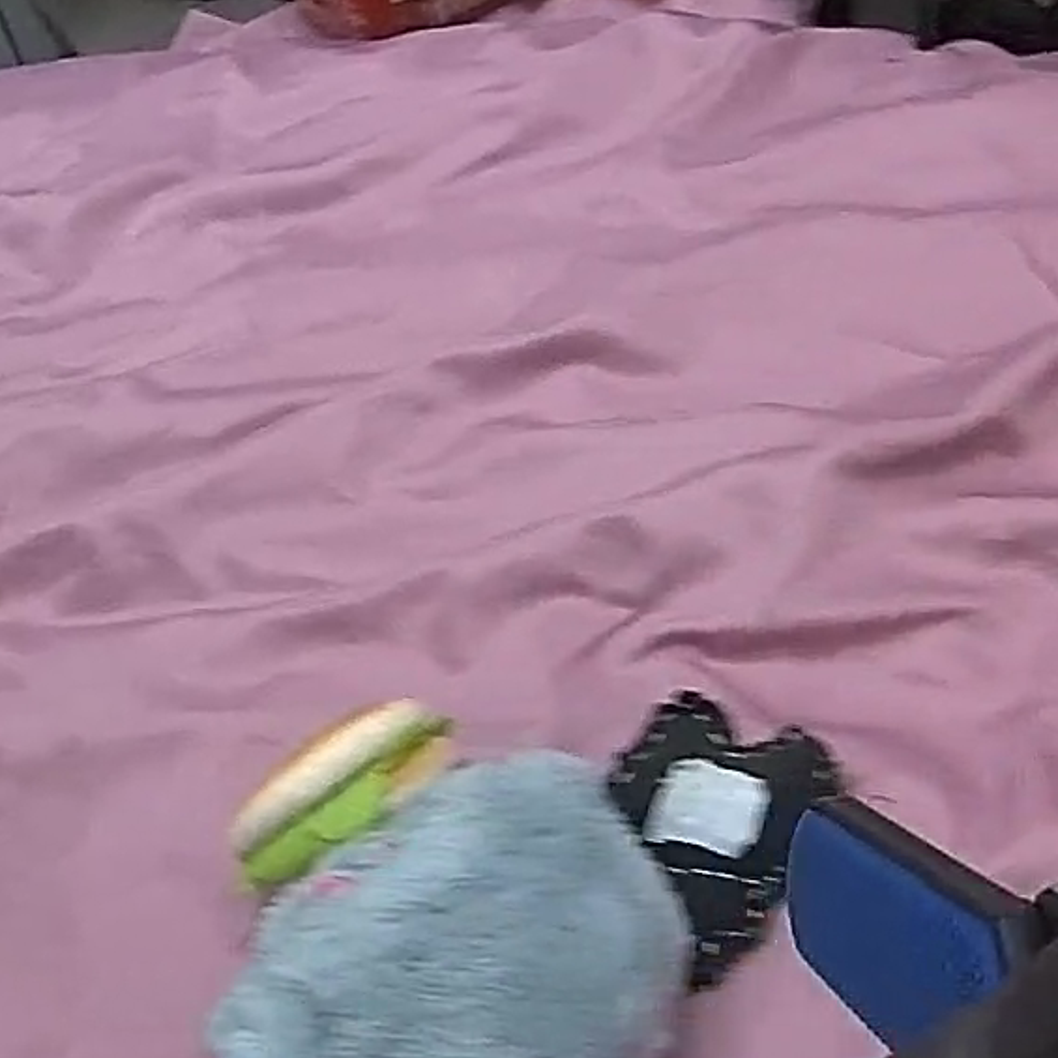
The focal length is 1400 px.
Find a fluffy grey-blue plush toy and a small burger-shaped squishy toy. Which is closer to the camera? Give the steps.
Fluffy grey-blue plush toy: at (450, 967), depth ≈ 23.9 cm
Small burger-shaped squishy toy: at (341, 793), depth ≈ 30.5 cm
Comparison: 23.9 < 30.5
Closer to the camera: fluffy grey-blue plush toy
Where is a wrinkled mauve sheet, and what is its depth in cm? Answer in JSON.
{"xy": [675, 396], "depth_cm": 41.9}
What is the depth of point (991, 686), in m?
0.317
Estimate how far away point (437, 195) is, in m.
0.530
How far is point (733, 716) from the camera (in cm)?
33.2
